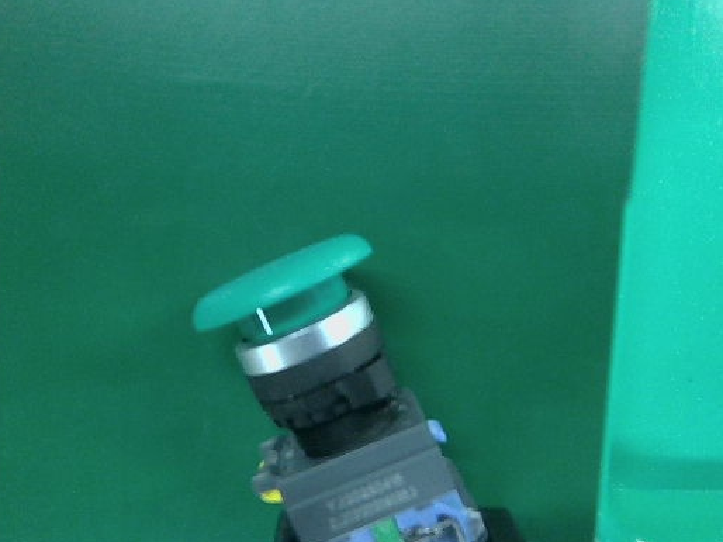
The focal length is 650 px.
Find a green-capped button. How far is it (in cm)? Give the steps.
Pixel: (294, 290)
Endpoints: (272, 263), (300, 327)
Size in pixels = √((300 − 272)² + (327 − 263)²) = 70 px
Physical size ≈ 1.5 cm
Depth = focal length × physical size ÷ size in pixels = 650 × 1.5 ÷ 70 = 13.9 cm
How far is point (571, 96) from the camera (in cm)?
15.1
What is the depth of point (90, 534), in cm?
15.7
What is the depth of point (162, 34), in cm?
14.5
